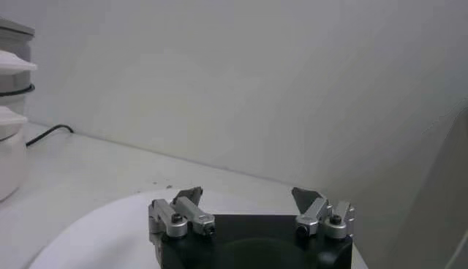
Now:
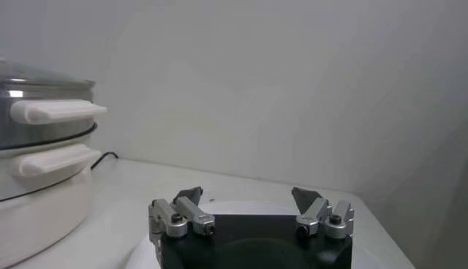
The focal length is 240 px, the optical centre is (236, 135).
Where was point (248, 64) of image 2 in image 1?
[225, 45]
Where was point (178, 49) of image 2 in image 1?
[151, 18]
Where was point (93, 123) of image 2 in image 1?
[30, 85]
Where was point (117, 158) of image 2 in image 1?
[72, 132]
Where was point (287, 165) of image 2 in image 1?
[257, 157]
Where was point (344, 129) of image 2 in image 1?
[318, 124]
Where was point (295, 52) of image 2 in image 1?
[277, 38]
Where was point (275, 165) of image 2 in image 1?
[244, 156]
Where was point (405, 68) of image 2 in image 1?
[385, 68]
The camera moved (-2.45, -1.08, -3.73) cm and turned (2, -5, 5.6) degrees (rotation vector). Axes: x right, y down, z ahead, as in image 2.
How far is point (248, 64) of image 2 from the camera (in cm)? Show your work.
Match in image 1: (225, 45)
Lens distortion: small
Corrected for the turn = (225, 45) rotated by (-2, 5, -5.6) degrees = (238, 55)
Disparity in x = 238 - 248 = -10 px
Pixels from centre = 238 - 236 = 2 px
Depth = (focal length * move right - pixels from centre * move ahead) / disparity = (240 * (-2.45) - 2 * (-3.73)) / (-10) = (-588 - (-7.46)) / (-10) = -580.54 / (-10) = 58.1 cm
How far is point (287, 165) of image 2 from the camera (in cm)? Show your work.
Match in image 1: (257, 157)
Lens distortion: small
Corrected for the turn = (257, 157) rotated by (-2, 5, -5.6) degrees = (281, 163)
Disparity in x = 281 - 287 = -6 px, too small to triangulate
Estimated depth ≈ 60.6 cm
